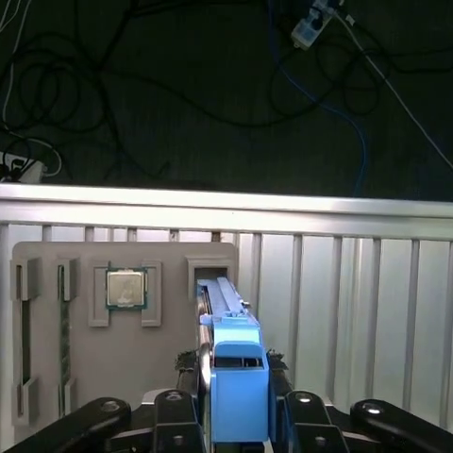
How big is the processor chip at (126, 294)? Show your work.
Actual size ≈ 3.6 cm
Edge pixels: (126, 269), (126, 309)
Size in the image = 309 − 269 = 40 px
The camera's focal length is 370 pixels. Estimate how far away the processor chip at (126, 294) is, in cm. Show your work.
Depth = focal length × actual size ÷ size in the image = 370 × 3.6 ÷ 40 = 33.3 cm
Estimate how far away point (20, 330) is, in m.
0.329
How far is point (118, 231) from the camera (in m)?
0.352
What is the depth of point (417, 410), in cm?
37.3
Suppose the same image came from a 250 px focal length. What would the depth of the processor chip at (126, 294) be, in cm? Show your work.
Depth = focal length × actual size ÷ size in the image = 250 × 3.6 ÷ 40 = 22.5 cm
